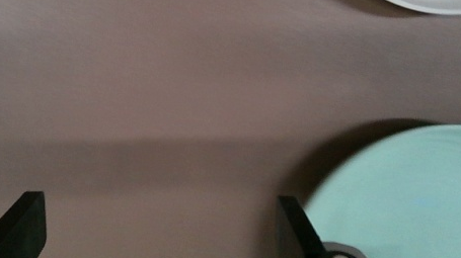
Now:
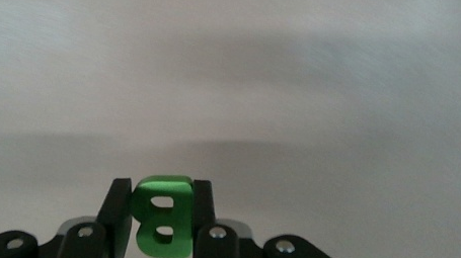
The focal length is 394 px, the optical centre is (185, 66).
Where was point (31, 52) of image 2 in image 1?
out of view
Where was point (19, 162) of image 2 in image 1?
out of view
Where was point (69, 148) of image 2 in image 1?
out of view
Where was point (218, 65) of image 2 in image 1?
out of view
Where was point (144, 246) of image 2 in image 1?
moved
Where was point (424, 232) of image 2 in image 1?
[153, 100]
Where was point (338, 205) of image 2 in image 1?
[59, 75]
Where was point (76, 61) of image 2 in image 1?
out of view
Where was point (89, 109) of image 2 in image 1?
out of view
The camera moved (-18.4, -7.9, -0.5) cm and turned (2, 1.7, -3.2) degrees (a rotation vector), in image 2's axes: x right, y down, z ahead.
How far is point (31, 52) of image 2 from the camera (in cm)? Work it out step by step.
Match in image 1: out of view, so can't triangulate
Depth by eye ≈ 23.2 cm
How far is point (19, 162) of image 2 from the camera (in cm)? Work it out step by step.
Match in image 1: out of view, so can't triangulate
Depth by eye ≈ 23.5 cm
